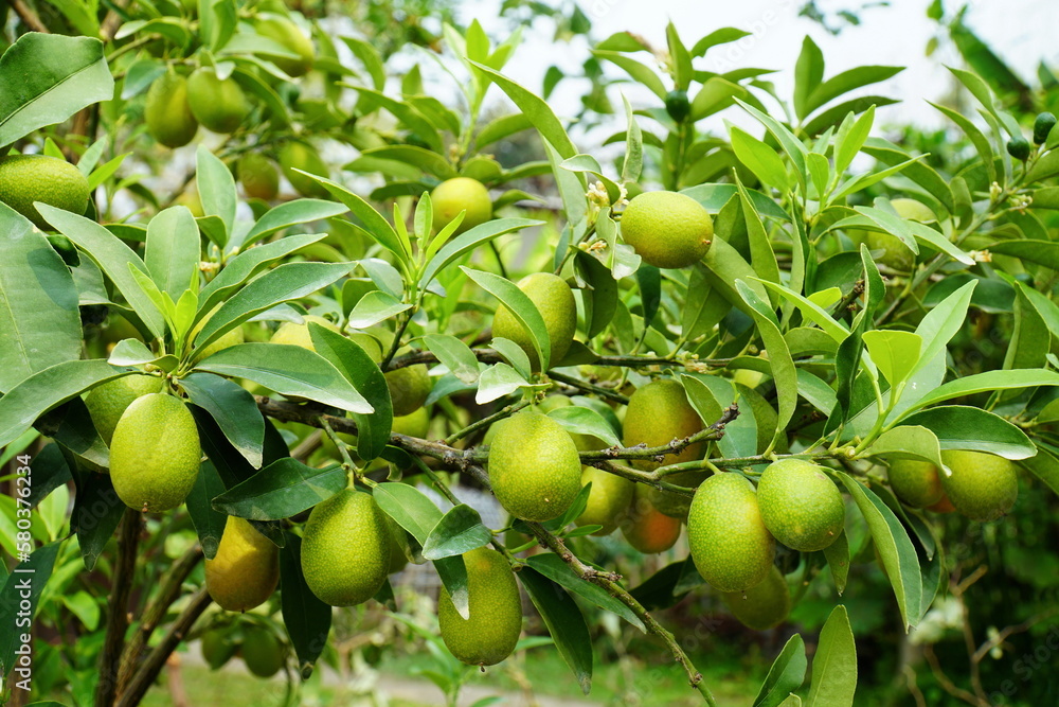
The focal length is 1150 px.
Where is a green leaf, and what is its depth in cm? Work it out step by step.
Position in the image: (288, 373)
Opposite edges: (210, 356), (371, 407)
Size in pixels = √((371 − 210)² + (407 − 356)²) = 169 px
Real size ≈ 5.5 cm
Distance = focal length × real size ÷ size in pixels = 1150 × 5.5 ÷ 169 = 37.4 cm
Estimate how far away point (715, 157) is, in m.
0.551
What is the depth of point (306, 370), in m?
0.373
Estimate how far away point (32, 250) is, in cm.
37.1
